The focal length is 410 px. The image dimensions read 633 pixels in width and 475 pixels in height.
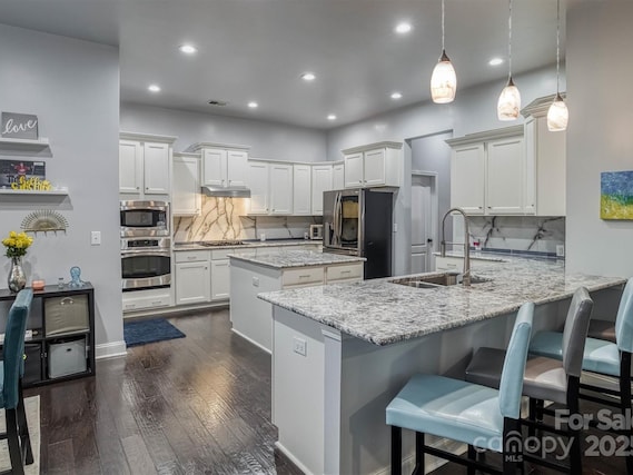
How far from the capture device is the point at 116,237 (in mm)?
3881

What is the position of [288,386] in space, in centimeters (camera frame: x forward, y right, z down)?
(217, -15, 80)

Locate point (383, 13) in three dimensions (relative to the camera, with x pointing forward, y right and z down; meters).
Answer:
(3.31, 0.54, -1.82)

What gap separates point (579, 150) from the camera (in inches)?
125

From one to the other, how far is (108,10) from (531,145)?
4005mm

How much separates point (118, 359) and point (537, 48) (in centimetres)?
502

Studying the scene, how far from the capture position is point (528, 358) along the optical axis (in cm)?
212

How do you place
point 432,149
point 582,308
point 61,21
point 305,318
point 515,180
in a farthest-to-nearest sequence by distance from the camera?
point 432,149 > point 515,180 > point 61,21 > point 305,318 > point 582,308

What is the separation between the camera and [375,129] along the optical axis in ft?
22.3

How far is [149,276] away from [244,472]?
3.78 metres

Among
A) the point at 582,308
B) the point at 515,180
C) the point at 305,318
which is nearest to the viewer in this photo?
the point at 582,308

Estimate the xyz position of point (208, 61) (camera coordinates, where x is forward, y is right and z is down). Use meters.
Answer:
(4.34, -1.15, -1.88)

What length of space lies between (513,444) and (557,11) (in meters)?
3.35

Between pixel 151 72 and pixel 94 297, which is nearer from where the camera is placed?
pixel 94 297

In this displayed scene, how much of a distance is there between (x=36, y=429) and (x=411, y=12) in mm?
4008

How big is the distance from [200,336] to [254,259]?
120 centimetres

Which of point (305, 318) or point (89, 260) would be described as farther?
point (89, 260)

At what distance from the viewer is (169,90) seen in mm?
5346

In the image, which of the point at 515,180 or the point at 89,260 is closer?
the point at 89,260

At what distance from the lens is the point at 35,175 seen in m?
3.49

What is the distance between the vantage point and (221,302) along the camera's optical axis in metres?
6.11

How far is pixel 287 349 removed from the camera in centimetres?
217

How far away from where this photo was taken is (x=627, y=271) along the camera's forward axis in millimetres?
2977
